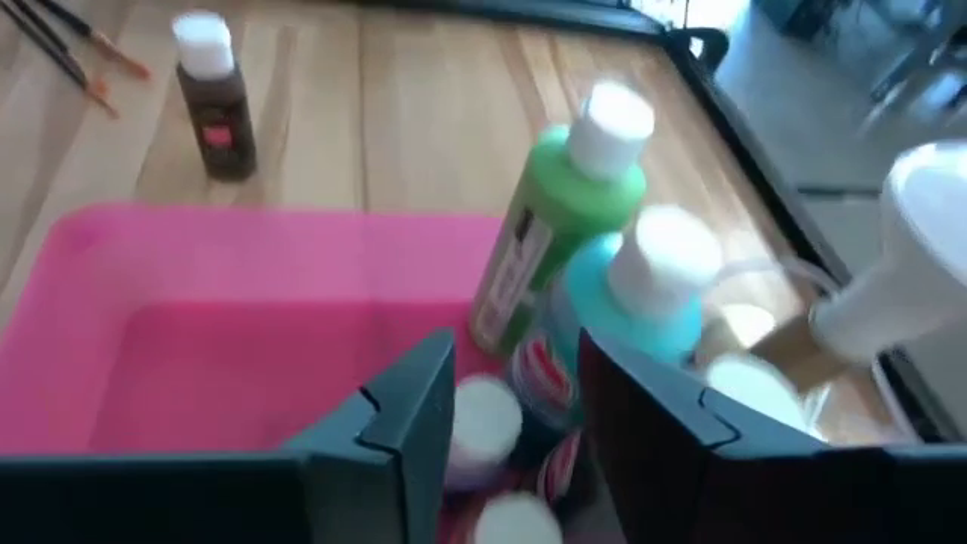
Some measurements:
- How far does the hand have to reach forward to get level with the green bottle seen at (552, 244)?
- 9.5 cm.
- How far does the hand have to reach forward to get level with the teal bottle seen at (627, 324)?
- 4.0 cm.
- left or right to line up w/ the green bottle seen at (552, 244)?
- For the green bottle seen at (552, 244), it's right.
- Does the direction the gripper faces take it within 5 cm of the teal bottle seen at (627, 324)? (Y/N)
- Y
